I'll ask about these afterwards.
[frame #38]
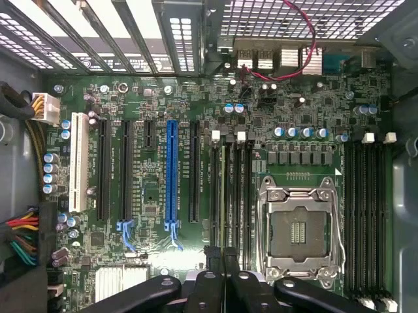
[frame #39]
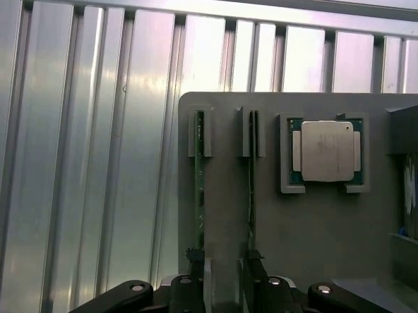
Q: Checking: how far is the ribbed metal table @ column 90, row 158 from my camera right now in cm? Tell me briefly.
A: About 21.0 centimeters from the camera.
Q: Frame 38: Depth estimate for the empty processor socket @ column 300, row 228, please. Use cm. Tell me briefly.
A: Roughly 23.4 centimeters.
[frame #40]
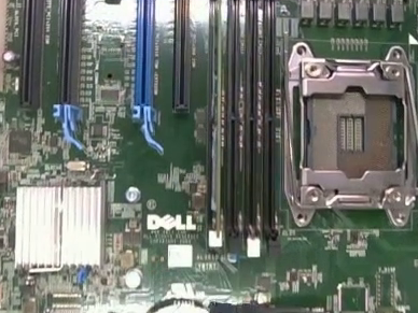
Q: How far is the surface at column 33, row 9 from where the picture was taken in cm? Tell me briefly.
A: Around 23.1 centimeters.
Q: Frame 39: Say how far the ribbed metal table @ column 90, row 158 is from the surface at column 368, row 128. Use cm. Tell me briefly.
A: The distance is about 21.3 centimeters.
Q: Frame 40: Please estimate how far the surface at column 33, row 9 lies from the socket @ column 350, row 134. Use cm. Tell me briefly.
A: About 18.7 centimeters apart.
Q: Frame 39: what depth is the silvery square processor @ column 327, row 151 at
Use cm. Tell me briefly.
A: Its depth is about 19.5 centimeters.
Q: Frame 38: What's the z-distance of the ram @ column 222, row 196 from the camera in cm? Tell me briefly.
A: Roughly 21.8 centimeters from the viewpoint.
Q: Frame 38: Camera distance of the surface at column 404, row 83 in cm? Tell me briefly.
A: That's 22.5 centimeters.
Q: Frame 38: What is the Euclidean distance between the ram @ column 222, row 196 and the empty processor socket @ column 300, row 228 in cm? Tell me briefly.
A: Estimated: 8.0 centimeters.
